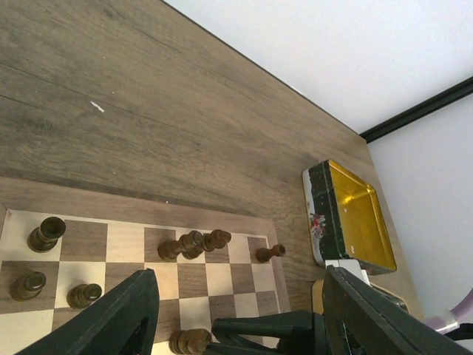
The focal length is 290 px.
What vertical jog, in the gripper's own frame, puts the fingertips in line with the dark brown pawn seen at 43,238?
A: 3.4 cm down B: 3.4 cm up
A: 3.4 cm down
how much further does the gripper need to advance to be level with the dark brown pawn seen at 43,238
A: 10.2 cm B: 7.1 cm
B: 7.1 cm
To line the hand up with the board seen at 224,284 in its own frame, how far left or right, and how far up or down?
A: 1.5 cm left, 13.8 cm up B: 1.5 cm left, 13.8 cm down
B: 1.5 cm left, 13.8 cm down
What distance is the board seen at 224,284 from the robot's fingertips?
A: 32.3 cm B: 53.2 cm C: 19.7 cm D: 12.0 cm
C: 19.7 cm
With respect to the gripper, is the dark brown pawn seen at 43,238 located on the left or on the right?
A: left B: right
A: left
